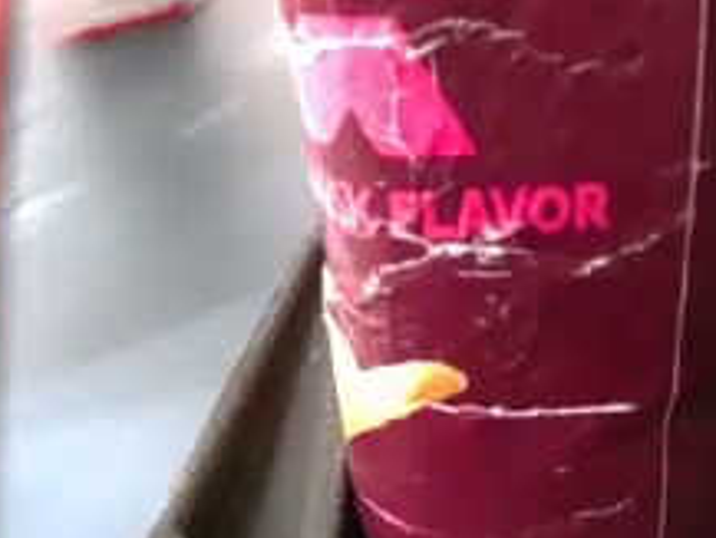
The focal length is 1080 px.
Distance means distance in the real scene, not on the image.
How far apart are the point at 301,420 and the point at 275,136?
0.803 ft

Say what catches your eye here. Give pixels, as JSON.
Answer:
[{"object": "smaller chip can", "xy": [582, 176]}]

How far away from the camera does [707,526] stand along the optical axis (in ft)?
0.256

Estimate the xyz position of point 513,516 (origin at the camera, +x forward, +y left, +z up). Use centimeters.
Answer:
(7.6, -1.1, -1.8)

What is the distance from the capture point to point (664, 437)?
7.2cm

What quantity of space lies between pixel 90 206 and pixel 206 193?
33 millimetres

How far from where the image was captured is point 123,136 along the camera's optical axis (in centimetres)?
34.7

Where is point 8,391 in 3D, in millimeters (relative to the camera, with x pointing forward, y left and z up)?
(270, 83, -29)

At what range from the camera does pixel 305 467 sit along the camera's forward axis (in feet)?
0.303

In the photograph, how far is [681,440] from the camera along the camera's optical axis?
0.073 m

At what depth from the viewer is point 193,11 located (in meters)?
0.401

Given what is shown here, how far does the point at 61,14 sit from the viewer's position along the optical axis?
16.45 inches

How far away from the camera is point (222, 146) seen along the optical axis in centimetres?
33.6

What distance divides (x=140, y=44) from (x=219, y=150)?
0.266 ft
